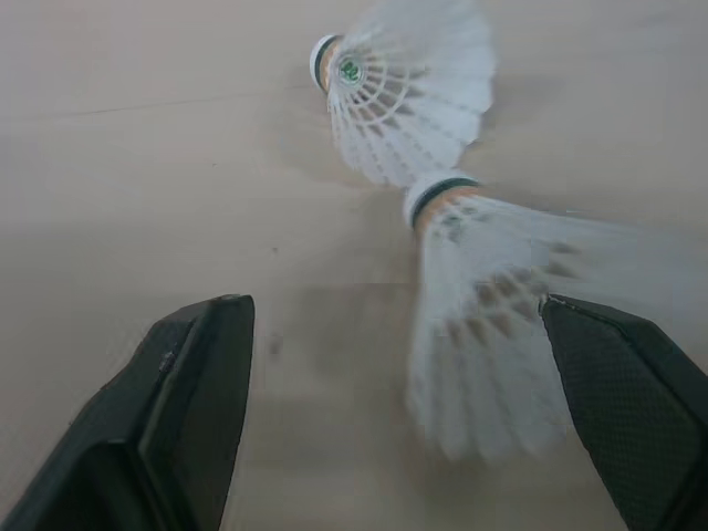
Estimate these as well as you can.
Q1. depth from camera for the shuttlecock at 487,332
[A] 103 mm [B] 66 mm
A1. A

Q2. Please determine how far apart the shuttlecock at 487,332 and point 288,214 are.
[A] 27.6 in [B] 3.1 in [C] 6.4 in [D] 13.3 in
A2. B

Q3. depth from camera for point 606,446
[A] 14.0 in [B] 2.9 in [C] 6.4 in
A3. B

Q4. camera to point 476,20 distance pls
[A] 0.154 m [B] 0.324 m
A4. A

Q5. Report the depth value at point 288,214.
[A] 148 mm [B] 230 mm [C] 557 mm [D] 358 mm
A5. A

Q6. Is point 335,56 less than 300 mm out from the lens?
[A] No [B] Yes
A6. B

